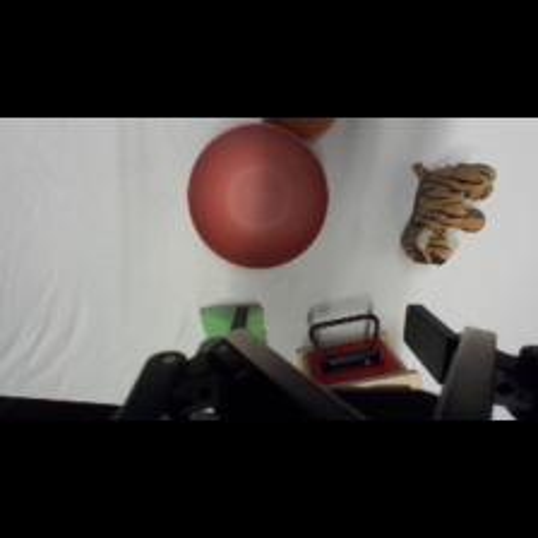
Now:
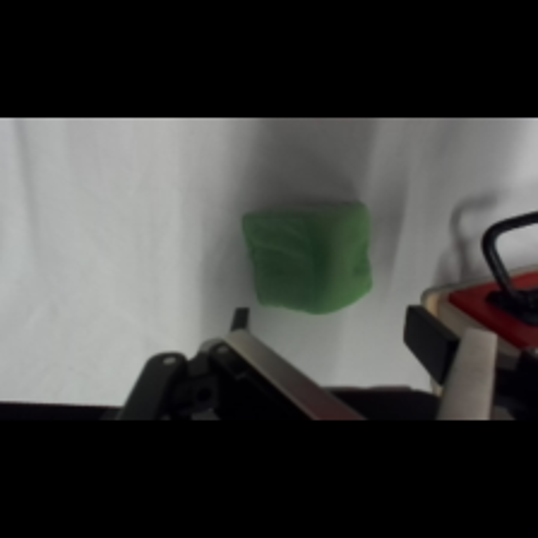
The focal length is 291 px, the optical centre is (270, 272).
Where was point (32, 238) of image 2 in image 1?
[93, 315]
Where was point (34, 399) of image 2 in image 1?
[83, 398]
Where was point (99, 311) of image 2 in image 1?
[123, 352]
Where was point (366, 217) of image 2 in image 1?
[260, 314]
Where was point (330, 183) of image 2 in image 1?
[244, 296]
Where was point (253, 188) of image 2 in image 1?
[205, 297]
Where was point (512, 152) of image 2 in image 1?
[334, 285]
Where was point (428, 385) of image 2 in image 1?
hidden
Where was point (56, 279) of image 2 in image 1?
[102, 336]
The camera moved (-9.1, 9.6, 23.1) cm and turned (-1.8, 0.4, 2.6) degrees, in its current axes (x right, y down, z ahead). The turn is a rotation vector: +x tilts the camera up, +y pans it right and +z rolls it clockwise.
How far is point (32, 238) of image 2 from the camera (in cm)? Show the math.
In image 1: (93, 315)
Lens distortion: small
Without the rotation = (93, 315) rotated by (1.8, -0.4, -2.6) degrees = (93, 314)
Parallax in y = 314 - 238 = 76 px
Pixels from centre = 314 - 272 = 42 px
Depth = (focal length * move down - pixels from centre * move ahead) / parallax = (291 * 9.6 - 42 * 23.1) / 76 = (2793.6 - 970.2) / 76 = 1823.4 / 76 = 24.0 cm
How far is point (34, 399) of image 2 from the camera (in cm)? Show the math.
In image 1: (83, 398)
Lens distortion: small
Without the rotation = (83, 398) rotated by (1.8, -0.4, -2.6) degrees = (88, 396)
Parallax in x = 88 - 34 = 54 px
Pixels from centre = 88 - 270 = -182 px
Depth = (focal length * move right - pixels from centre * move ahead) / parallax = (291 * (-9.1) - (-182) * 23.1) / 54 = (-2648.1 - (-4204.2)) / 54 = 1556.1 / 54 = 28.8 cm
